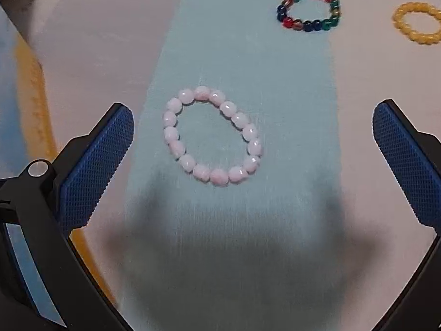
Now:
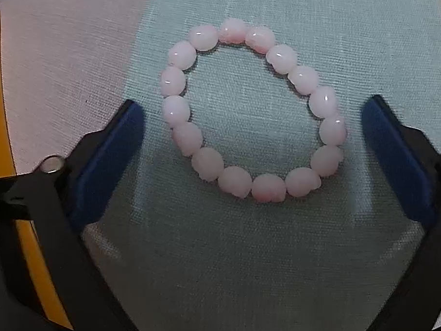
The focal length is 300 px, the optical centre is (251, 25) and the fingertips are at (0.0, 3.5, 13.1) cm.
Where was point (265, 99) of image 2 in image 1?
[219, 130]
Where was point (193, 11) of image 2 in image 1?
[180, 79]
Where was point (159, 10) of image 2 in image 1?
[160, 77]
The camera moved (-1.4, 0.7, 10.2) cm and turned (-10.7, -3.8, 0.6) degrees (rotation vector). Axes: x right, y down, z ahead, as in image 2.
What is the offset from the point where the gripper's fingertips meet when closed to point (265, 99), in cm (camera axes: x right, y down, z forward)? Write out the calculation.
In image 1: (219, 130)
Lens distortion: too large to triangulate
Depth ~ 11.5 cm
Right of the camera = (x - centre x) * depth / focal length = (265 - 251) * 11.5 / 300 = 0.5 cm
Down from the camera = (y - centre y) * depth / focal length = (99 - 25) * 11.5 / 300 = 2.8 cm
Offset = (right, down, depth) - fingertips = (0.5, 2.8, 11.5) - (0.0, 3.5, 13.1) = (0.5, -0.7, -1.6) cm
If I closed now, would that point be between the fingertips? yes
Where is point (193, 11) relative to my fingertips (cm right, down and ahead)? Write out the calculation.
In image 1: (180, 79)
Lens distortion: too large to triangulate
Depth ~ 14.1 cm
Right of the camera = (x - centre x) * depth / focal length = (193 - 251) * 14.1 / 300 = -2.7 cm
Down from the camera = (y - centre y) * depth / focal length = (11 - 25) * 14.1 / 300 = -0.7 cm
Offset = (right, down, depth) - fingertips = (-2.7, -0.7, 14.1) - (0.0, 3.5, 13.1) = (-2.7, -4.2, 1.0) cm
If I closed now, would that point be between the fingertips? no
